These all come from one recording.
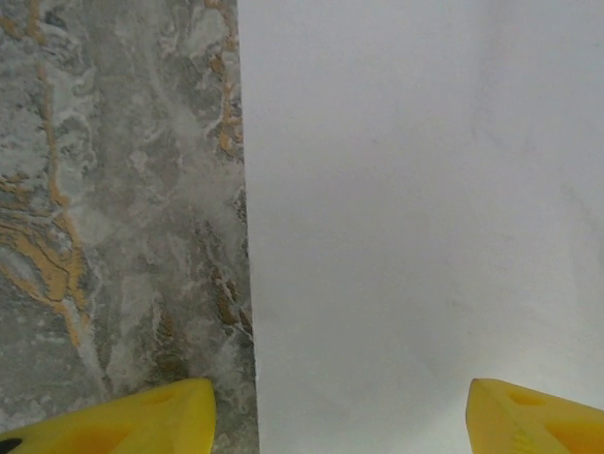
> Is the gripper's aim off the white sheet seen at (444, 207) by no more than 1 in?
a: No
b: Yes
a: No
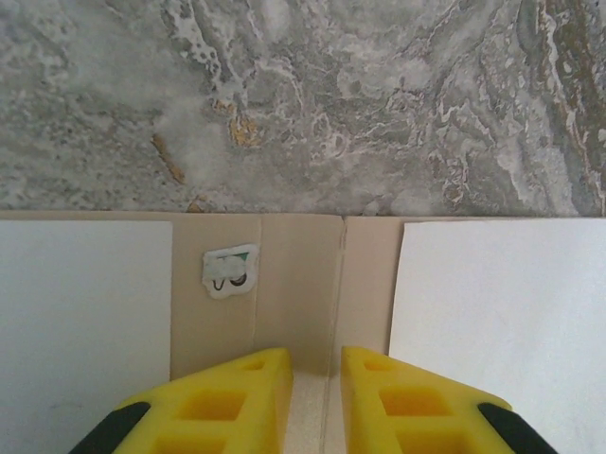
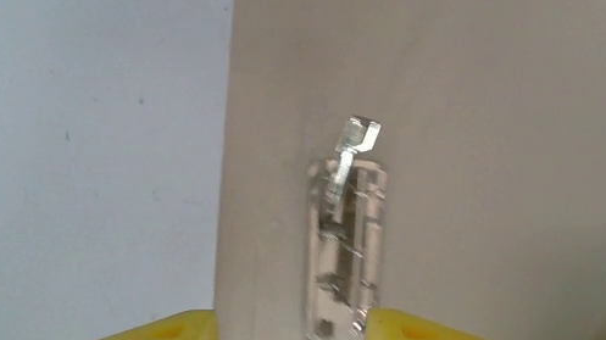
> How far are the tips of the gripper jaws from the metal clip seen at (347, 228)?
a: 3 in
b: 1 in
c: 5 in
c: 5 in
